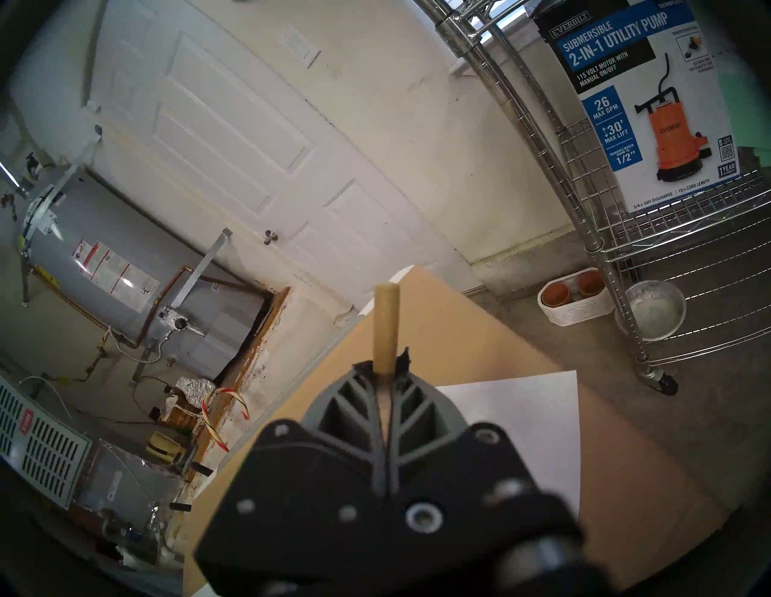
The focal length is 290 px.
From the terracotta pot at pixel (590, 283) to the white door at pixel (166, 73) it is 1733 millimeters.
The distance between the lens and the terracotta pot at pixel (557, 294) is 1024 millimeters.
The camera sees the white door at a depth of 897 millimeters.
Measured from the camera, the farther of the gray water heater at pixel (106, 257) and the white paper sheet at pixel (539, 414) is the gray water heater.
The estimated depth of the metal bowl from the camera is 638 millimeters.
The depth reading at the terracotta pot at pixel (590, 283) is 937 millimeters.
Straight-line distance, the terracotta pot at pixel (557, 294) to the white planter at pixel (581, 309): 113 millimeters.
